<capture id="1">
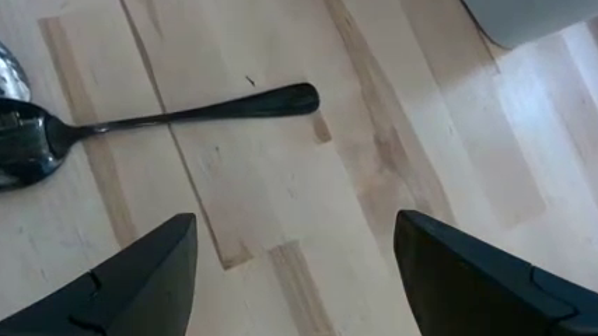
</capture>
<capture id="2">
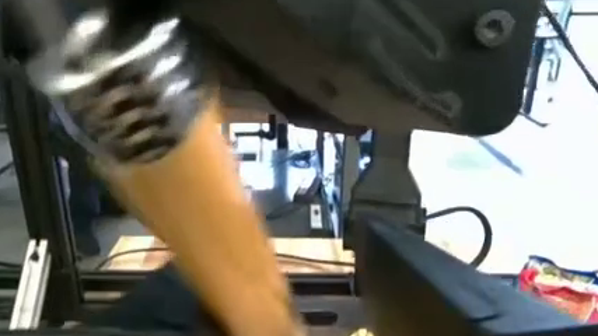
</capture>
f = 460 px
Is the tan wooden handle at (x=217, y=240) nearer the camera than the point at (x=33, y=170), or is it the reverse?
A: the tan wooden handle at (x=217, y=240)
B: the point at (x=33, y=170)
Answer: A
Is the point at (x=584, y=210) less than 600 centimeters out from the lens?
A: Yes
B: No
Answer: A
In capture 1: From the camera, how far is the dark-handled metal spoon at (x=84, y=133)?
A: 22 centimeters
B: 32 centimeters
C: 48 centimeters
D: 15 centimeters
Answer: A
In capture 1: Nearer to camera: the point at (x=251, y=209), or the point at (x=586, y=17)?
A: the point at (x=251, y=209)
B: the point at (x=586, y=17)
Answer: A
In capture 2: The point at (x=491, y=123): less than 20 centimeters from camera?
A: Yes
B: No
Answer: A
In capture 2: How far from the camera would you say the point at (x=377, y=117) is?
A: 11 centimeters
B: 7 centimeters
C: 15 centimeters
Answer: B
